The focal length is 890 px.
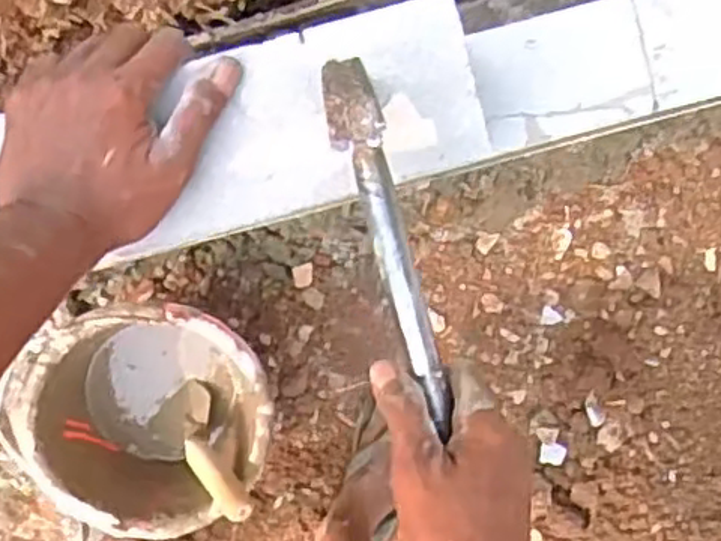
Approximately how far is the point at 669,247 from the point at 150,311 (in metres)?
0.690

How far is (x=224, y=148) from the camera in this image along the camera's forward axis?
0.527 metres

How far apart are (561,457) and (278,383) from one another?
1.328 ft

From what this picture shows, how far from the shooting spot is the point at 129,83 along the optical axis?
1.616 ft

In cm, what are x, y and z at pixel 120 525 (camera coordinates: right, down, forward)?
(-28.6, 30.4, 107.1)

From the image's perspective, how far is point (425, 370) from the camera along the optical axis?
1.551 ft

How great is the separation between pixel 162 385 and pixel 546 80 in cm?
71.5

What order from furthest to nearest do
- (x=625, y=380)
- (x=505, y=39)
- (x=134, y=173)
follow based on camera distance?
(x=625, y=380) > (x=505, y=39) > (x=134, y=173)

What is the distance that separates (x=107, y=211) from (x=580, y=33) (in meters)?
0.414

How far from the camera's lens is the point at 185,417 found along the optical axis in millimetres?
1181

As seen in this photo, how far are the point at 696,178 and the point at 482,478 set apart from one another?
875 millimetres

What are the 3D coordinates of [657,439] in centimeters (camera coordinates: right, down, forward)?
(41.0, 23.4, 121.2)

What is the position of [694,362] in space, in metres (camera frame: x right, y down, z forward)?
(0.460, 0.127, 1.204)

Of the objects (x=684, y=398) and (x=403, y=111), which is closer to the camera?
(x=403, y=111)

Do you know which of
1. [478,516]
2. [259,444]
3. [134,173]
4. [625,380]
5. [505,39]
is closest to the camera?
[478,516]

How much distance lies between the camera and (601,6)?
71.0cm

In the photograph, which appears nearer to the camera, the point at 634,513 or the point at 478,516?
the point at 478,516

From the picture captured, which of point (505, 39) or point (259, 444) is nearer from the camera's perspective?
point (505, 39)

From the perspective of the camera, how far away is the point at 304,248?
1211 mm

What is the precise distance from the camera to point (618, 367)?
1.193 meters

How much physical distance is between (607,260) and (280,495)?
0.566m

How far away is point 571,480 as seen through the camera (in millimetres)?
1221

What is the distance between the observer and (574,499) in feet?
3.995
